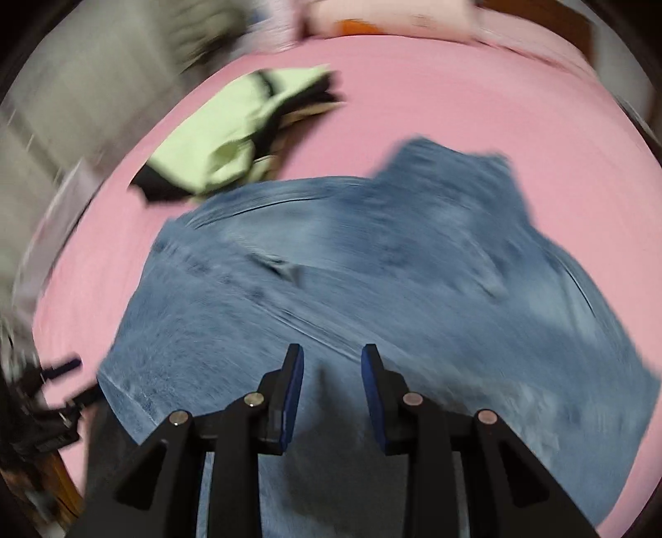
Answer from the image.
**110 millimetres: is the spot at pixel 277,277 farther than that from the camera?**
Yep.

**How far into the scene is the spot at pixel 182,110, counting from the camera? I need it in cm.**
Relative to the camera, the spot at pixel 182,110 sits at a depth of 63.1 centimetres.

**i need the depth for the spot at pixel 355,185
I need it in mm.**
The distance between the lens and the spot at pixel 355,185 is 248 millimetres.

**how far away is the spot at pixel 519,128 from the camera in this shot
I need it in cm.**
From the viewpoint of this photo, the spot at pixel 519,128 is 26.7 centimetres away.

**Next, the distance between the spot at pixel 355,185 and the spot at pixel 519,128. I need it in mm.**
Measured point to point, the spot at pixel 355,185 and the spot at pixel 519,128 are 319 millimetres apart.

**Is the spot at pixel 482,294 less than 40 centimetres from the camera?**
Yep.

